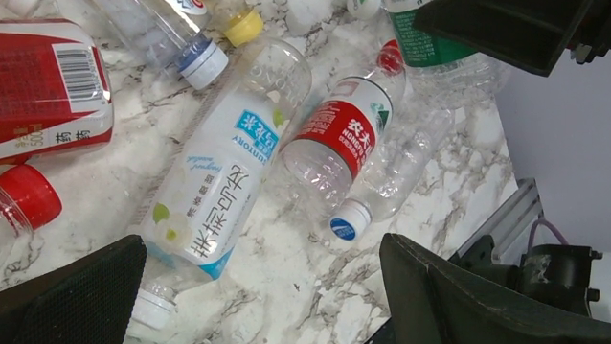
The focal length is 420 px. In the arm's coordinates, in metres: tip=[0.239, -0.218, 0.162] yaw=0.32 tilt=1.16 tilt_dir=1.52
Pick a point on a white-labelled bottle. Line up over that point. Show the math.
White-labelled bottle: at (189, 221)
Spot straight below the gripper: (115, 247)
Error right in the picture: about 0.021 m
Error up in the picture: about 0.014 m
Picture right, in the arm's axes = (cos(yaw), sin(yaw)) = (cos(0.32), sin(0.32)) = (0.949, 0.315)
Picture up, in the arm's axes = (-sin(yaw), cos(yaw)) = (-0.315, 0.949)
Move = error right * picture right + error up * picture up = 0.021 * (0.949, 0.315) + 0.014 * (-0.315, 0.949) = (0.016, 0.020) m
Goal = tip + move = (0.239, -0.218) + (0.016, 0.020) = (0.255, -0.198) m
Length of the move = sqrt(0.016^2 + 0.020^2) = 0.026 m
Lined up to begin with (within 0.02 m)? 0.026 >= 0.02, so no
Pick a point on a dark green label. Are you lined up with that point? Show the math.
Dark green label: at (428, 51)
Spot straight below the gripper: (115, 247)
Error right in the picture: about 0.135 m
Error up in the picture: about 0.120 m
Picture right, in the arm's axes = (cos(yaw), sin(yaw)) = (cos(0.32), sin(0.32)) = (0.949, 0.315)
Picture up, in the arm's axes = (-sin(yaw), cos(yaw)) = (-0.315, 0.949)
Move = error right * picture right + error up * picture up = 0.135 * (0.949, 0.315) + 0.120 * (-0.315, 0.949) = (0.090, 0.156) m
Goal = tip + move = (0.239, -0.218) + (0.090, 0.156) = (0.329, -0.062) m
Length of the move = sqrt(0.090^2 + 0.156^2) = 0.180 m
Lined up (within 0.02 m)? 0.180 >= 0.02, so no
